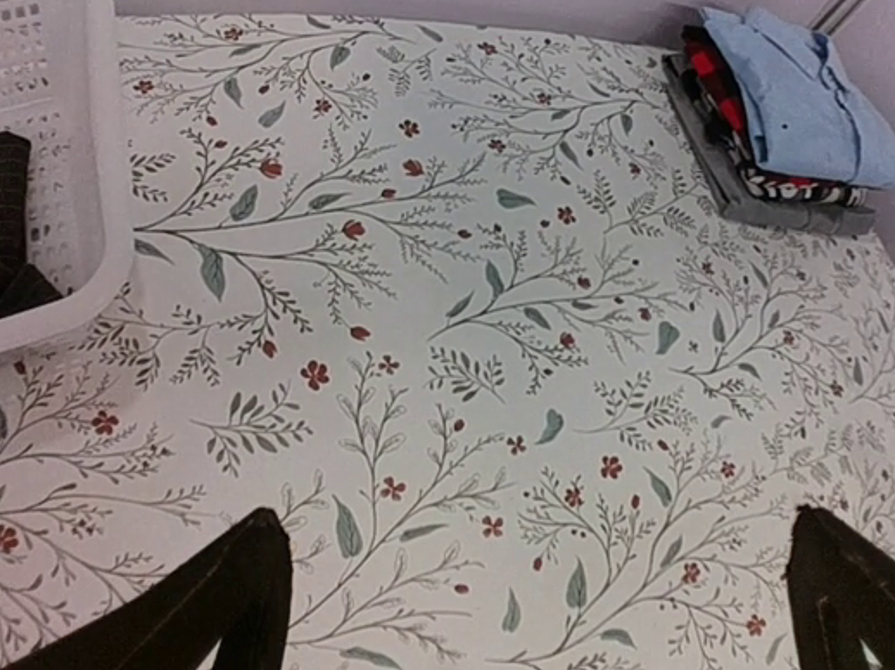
Laterally, the white lattice basket near (52, 28) lies away from the gripper tips by 324 millimetres to the left.
For pointing at the white lattice basket near (52, 28), the required shift in the wrist image is up.
To be level with the white lattice basket near (52, 28), the gripper must still advance 253 millimetres.
